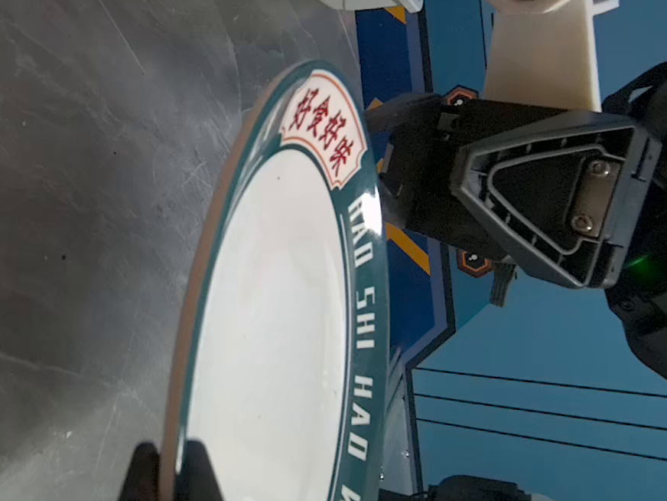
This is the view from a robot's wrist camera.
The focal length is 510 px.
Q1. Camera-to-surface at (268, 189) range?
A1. 14.5 cm

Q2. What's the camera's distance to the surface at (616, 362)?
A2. 78.2 cm

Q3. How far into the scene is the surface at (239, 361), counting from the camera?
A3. 14.6 cm

